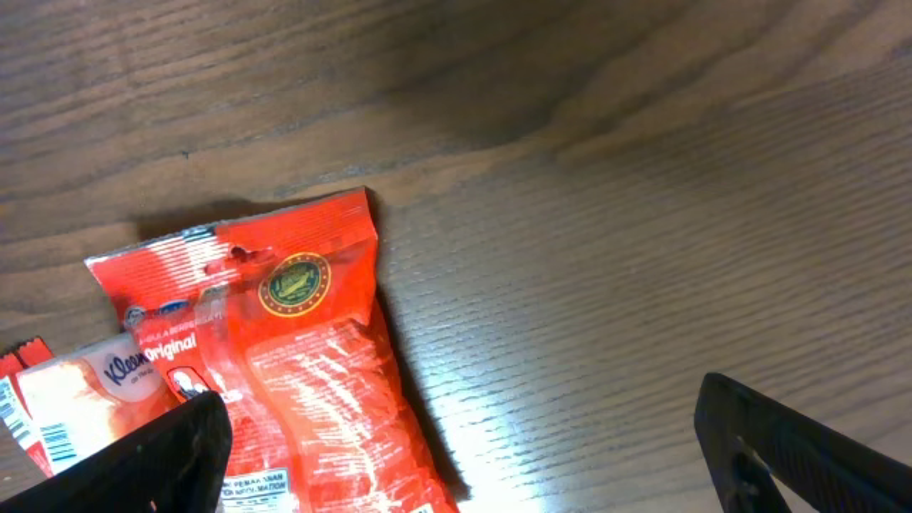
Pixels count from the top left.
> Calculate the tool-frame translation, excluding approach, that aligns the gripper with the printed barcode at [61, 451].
The move is 5.4in left and 2.3in down.
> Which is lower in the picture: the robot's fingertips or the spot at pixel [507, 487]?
The spot at pixel [507, 487] is lower in the picture.
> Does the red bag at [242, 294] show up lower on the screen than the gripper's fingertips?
No.
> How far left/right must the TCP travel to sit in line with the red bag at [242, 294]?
Maybe 3.3in left.
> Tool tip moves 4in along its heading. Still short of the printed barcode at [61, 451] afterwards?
no
